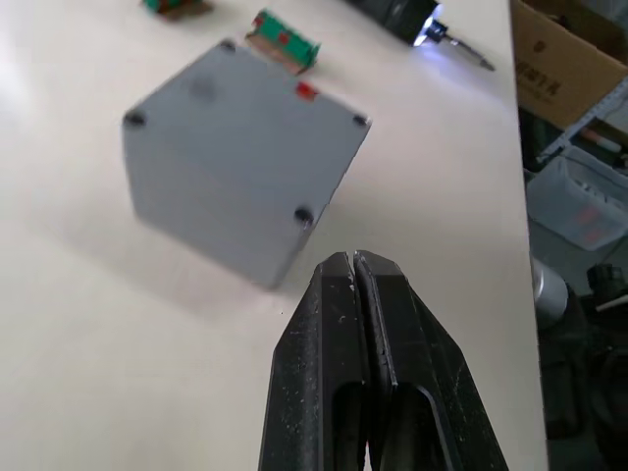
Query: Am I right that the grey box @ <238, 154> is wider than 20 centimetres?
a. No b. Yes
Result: a. No
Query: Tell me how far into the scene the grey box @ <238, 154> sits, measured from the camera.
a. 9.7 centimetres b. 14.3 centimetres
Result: b. 14.3 centimetres
